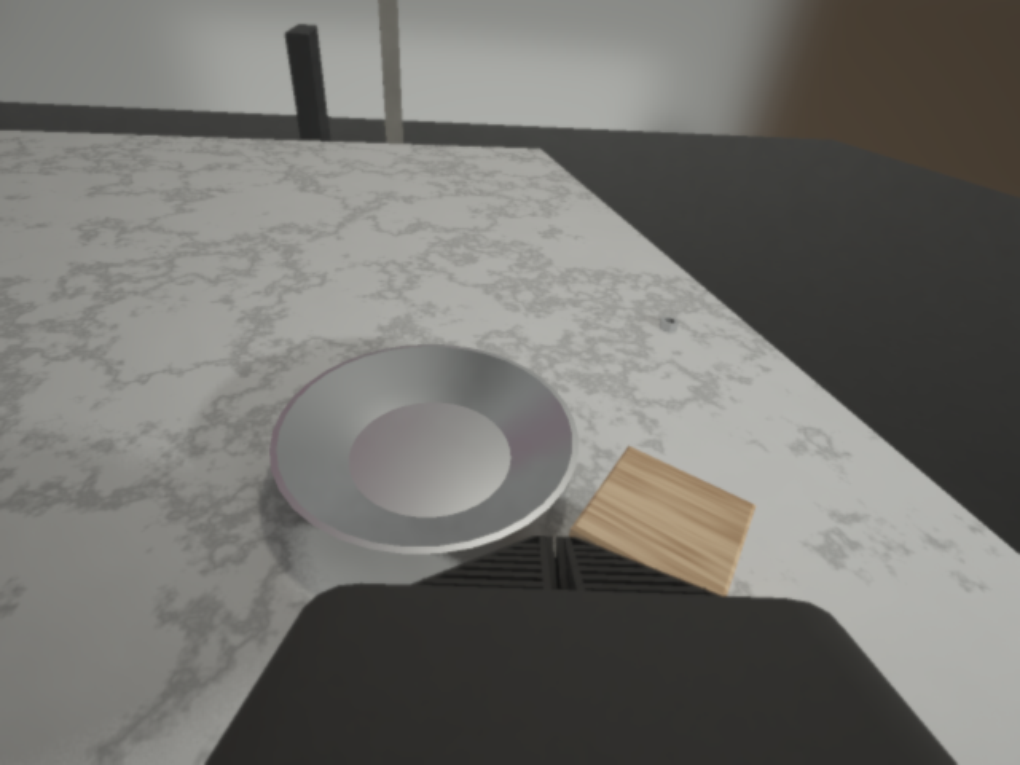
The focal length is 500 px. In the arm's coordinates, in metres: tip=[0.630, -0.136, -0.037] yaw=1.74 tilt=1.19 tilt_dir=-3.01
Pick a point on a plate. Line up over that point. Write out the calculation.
Plate: pixel (424, 448)
Going straight down, the gripper lands at: (533, 644)
Offset right in the image ≈ -0.058 m
Offset up in the image ≈ 0.095 m
Image right, in the arm's axes = (cos(yaw), sin(yaw)) = (cos(1.74), sin(1.74)) = (-0.168, 0.986)
Image up, in the arm's axes = (-sin(yaw), cos(yaw)) = (-0.986, -0.168)
Move = offset right * image right + offset up * image up = -0.058 * (-0.168, 0.986) + 0.095 * (-0.986, -0.168) = (-0.084, -0.073) m
New position = tip + move = (0.630, -0.136) + (-0.084, -0.073) = (0.546, -0.209) m
Length of the move = sqrt((-0.084)^2 + (-0.073)^2) = 0.111 m
Lined up before moving (within 0.02 m)? 0.111 >= 0.02, so no
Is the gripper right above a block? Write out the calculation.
Block: pixel (668, 520)
Going straight down, the gripper lands at: (533, 644)
Offset right in the image ≈ 0.043 m
Offset up in the image ≈ 0.022 m
Image right, in the arm's axes = (cos(yaw), sin(yaw)) = (cos(1.74), sin(1.74)) = (-0.168, 0.986)
Image up, in the arm's axes = (-sin(yaw), cos(yaw)) = (-0.986, -0.168)
Move = offset right * image right + offset up * image up = 0.043 * (-0.168, 0.986) + 0.022 * (-0.986, -0.168) = (-0.029, 0.039) m
New position = tip + move = (0.630, -0.136) + (-0.029, 0.039) = (0.601, -0.097) m
Length of the move = sqrt((-0.029)^2 + 0.039^2) = 0.049 m
Lined up (within 0.02 m)? 0.049 >= 0.02, so no
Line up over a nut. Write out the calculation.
Nut: pixel (668, 324)
Going straight down, the gripper lands at: (533, 644)
Offset right in the image ≈ 0.106 m
Offset up in the image ≈ 0.251 m
Image right, in the arm's axes = (cos(yaw), sin(yaw)) = (cos(1.74), sin(1.74)) = (-0.168, 0.986)
Image up, in the arm's axes = (-sin(yaw), cos(yaw)) = (-0.986, -0.168)
Move = offset right * image right + offset up * image up = 0.106 * (-0.168, 0.986) + 0.251 * (-0.986, -0.168) = (-0.265, 0.062) m
New position = tip + move = (0.630, -0.136) + (-0.265, 0.062) = (0.365, -0.074) m
Length of the move = sqrt((-0.265)^2 + 0.062^2) = 0.272 m
Lined up before moving (within 0.02 m)? 0.272 >= 0.02, so no
